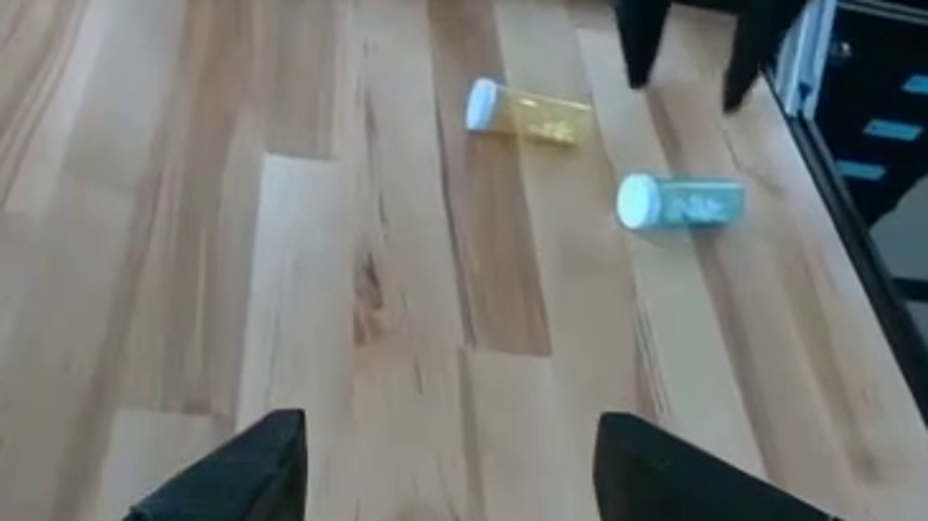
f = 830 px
Work out how far the gripper fingertips are from the bottle near column 659, row 202. Use millimeters.

326 mm

